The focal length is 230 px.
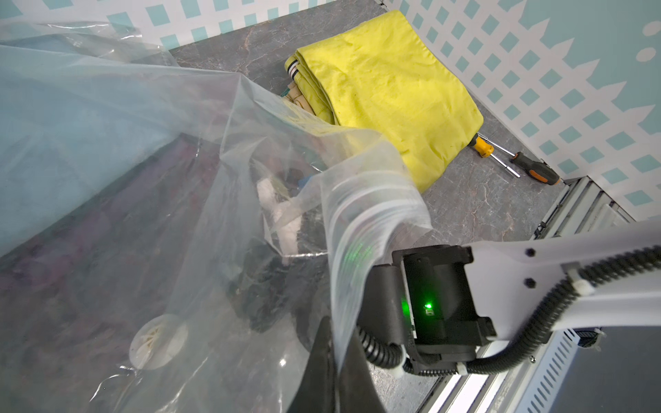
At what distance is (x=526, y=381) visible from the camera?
13.59 inches

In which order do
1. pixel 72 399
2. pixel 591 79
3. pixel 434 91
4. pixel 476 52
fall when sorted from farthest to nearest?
pixel 476 52, pixel 591 79, pixel 434 91, pixel 72 399

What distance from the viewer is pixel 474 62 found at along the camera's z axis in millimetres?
615

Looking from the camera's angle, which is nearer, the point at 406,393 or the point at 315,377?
the point at 315,377

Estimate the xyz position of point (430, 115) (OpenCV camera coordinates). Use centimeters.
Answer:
(16.4, -13.5, 39.0)

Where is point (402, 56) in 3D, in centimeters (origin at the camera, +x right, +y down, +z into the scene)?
(12.5, -24.1, 41.3)

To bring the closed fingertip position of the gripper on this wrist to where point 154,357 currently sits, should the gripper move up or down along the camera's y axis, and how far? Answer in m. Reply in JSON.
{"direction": "down", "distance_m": 0.123}

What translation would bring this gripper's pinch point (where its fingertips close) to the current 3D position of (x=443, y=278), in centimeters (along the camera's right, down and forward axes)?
(8.5, 0.5, 8.2)

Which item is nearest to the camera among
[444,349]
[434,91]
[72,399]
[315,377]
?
[315,377]

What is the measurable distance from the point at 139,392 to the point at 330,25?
71.7 centimetres

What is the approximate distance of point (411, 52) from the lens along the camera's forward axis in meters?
0.417

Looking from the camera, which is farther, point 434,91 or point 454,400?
point 434,91

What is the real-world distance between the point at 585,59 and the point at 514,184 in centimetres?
26.4

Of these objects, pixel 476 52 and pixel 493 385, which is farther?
pixel 476 52

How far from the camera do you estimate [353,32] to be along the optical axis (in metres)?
0.398

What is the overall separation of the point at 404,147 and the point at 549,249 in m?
0.221

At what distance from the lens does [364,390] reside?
0.197 ft

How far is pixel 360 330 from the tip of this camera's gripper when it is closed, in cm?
3.9

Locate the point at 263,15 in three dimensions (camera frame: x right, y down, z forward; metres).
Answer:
(-0.165, -0.412, 0.547)

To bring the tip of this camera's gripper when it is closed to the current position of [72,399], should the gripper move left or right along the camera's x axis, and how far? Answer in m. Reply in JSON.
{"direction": "left", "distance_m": 0.280}

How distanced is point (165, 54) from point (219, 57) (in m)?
0.098

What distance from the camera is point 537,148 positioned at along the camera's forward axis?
59.7 cm

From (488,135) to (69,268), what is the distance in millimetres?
757

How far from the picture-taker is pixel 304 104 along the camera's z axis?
37.8 centimetres

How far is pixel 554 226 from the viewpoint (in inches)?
18.54

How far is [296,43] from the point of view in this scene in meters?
0.525

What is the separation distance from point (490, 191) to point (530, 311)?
390 mm
